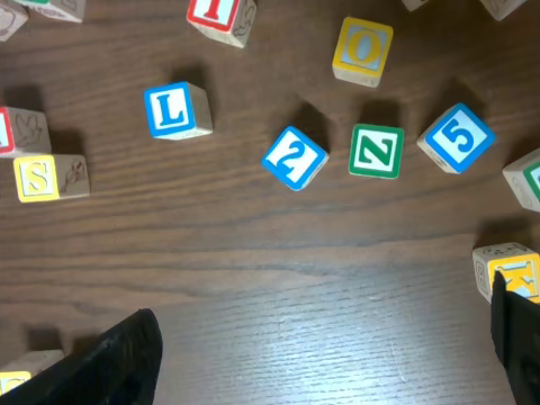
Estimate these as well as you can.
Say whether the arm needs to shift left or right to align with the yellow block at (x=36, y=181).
left
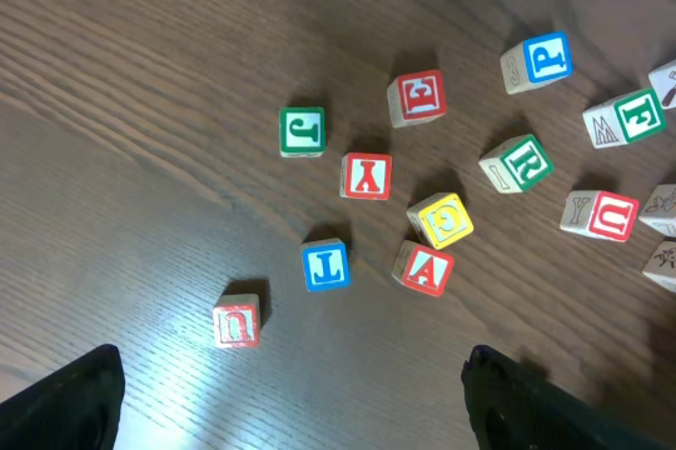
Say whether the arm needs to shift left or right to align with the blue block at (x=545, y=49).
right
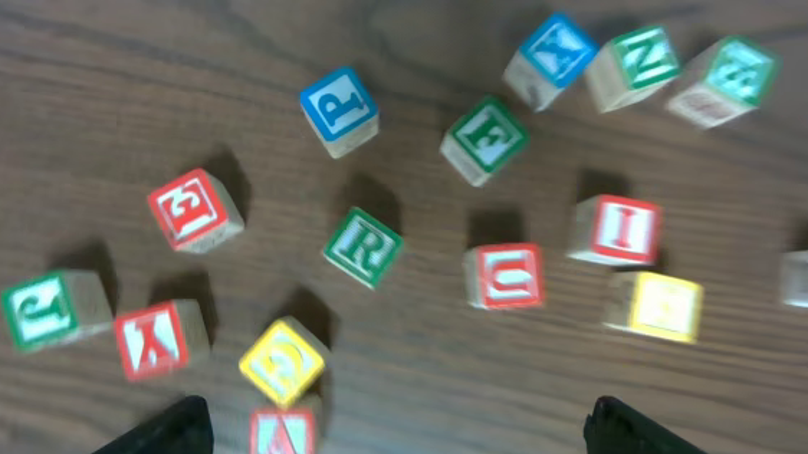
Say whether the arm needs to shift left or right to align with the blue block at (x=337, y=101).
left
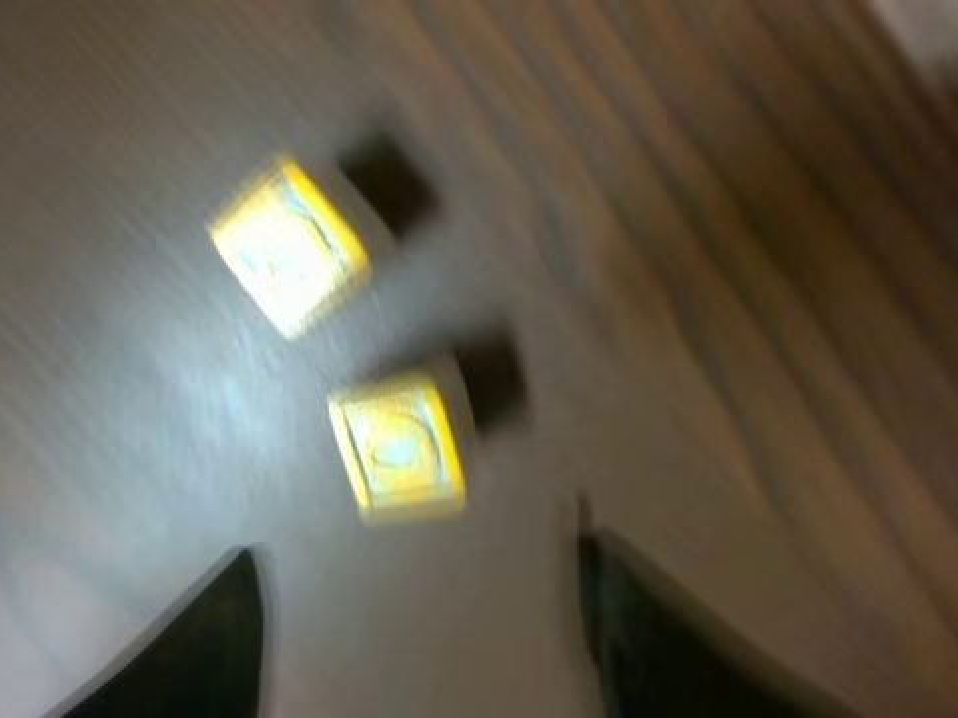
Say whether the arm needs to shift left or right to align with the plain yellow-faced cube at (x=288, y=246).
left
